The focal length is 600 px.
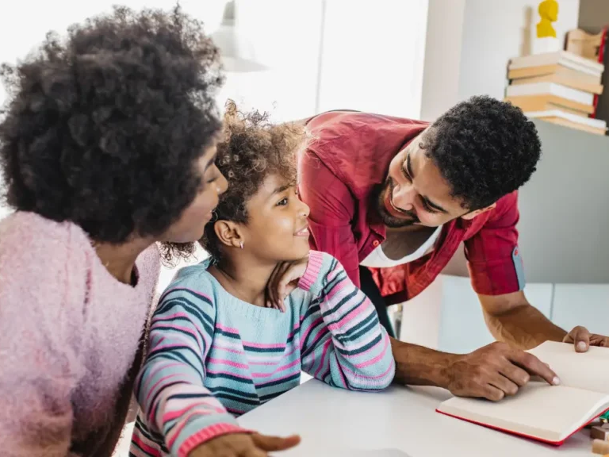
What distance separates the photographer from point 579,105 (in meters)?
2.22

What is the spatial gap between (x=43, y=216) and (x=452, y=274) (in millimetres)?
1515

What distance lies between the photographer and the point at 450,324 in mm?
1888

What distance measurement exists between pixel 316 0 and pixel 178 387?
1.99 metres

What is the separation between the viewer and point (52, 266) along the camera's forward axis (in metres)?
0.55

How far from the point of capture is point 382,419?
0.73 m

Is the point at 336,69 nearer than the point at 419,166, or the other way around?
the point at 419,166

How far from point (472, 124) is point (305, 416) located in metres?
0.66

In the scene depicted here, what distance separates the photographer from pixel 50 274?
1.80 feet

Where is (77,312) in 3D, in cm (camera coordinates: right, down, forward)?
(-22, 8, 57)

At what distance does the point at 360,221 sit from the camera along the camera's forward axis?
1.26 m

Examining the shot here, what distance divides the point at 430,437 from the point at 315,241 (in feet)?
1.80

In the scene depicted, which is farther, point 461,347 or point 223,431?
point 461,347

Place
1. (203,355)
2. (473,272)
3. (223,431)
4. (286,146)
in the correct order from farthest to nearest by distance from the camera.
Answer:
(473,272), (286,146), (203,355), (223,431)

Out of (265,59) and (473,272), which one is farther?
(265,59)

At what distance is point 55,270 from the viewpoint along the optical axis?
1.81 ft

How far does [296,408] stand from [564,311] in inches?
71.6

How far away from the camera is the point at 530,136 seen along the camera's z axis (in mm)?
1124

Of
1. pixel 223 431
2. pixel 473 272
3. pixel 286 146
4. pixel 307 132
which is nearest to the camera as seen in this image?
pixel 223 431

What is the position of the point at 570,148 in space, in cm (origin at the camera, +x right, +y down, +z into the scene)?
(94, -28, 212)

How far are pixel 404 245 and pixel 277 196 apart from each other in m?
0.66

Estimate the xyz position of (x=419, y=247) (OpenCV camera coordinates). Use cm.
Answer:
(28, 5, 146)

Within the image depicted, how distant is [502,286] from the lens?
1.46 metres
